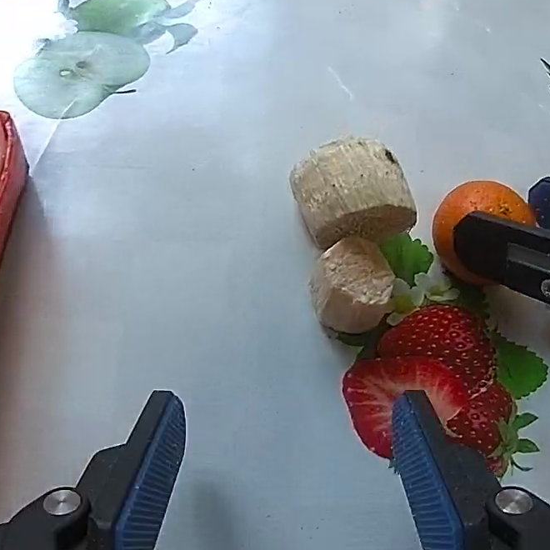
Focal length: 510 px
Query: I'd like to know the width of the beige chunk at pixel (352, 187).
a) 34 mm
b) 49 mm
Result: a)
